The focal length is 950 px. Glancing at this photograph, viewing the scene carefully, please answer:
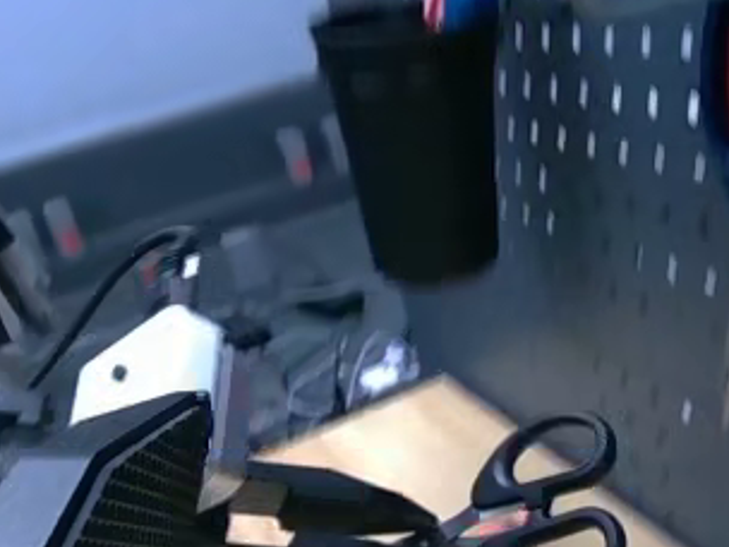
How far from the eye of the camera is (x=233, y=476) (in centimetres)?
23.4

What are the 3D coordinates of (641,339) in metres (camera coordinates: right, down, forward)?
(0.127, 0.031, 0.425)

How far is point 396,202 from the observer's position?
0.410m

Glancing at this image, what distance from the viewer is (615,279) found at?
0.429m

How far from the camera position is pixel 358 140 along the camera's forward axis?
407mm

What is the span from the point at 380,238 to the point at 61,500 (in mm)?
353

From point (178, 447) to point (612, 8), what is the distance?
1.015ft

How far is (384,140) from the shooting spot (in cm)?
39.8

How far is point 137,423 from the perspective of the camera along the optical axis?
90mm

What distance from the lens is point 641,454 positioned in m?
0.465

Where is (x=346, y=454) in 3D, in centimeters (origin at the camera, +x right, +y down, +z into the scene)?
(-1.2, 12.6, 65.1)

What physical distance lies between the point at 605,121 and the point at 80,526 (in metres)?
0.350

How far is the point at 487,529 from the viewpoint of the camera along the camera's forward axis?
30.0 centimetres

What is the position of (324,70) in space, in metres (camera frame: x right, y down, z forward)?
(-0.016, -0.084, 0.406)

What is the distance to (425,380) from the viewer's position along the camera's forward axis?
0.744 metres
